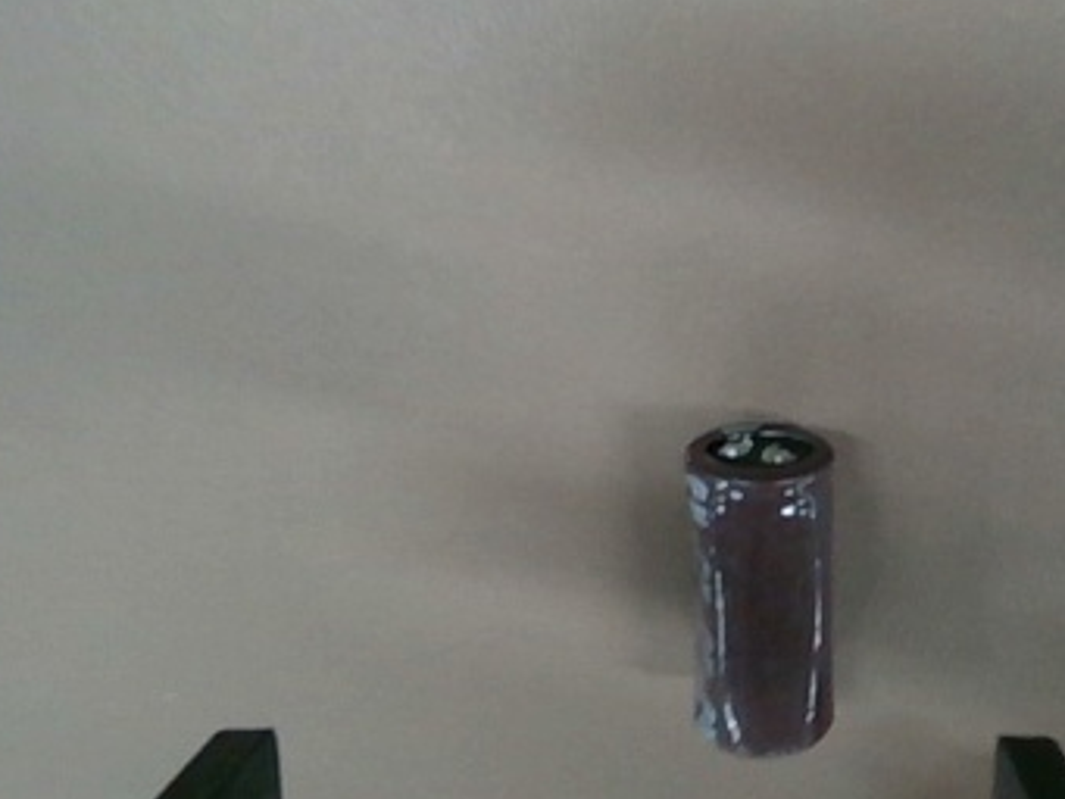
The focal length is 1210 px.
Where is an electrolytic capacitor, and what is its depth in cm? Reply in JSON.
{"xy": [760, 479], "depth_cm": 22.9}
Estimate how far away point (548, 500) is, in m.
0.263
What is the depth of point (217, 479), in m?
0.263
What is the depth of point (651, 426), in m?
0.257
